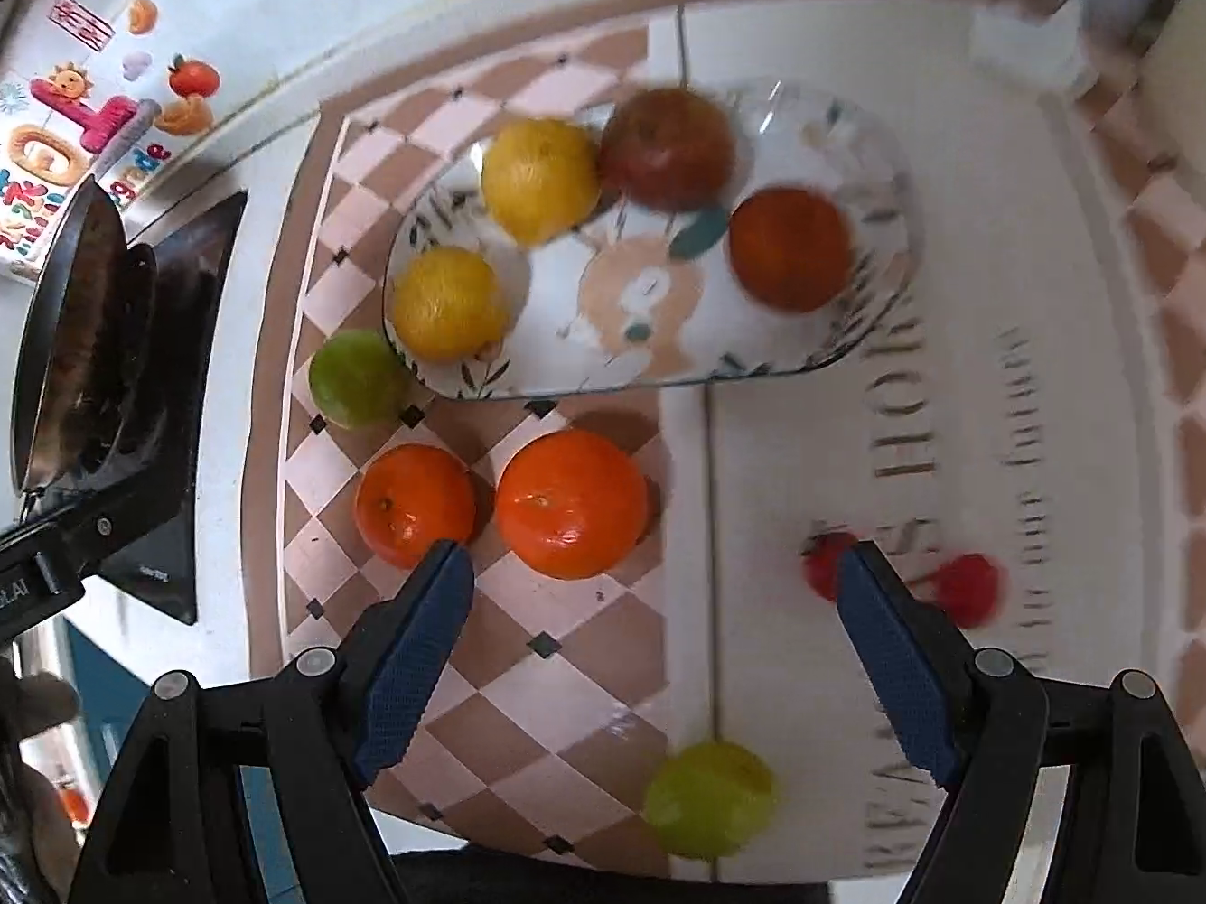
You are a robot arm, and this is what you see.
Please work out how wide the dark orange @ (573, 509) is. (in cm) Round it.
Close to 6 cm.
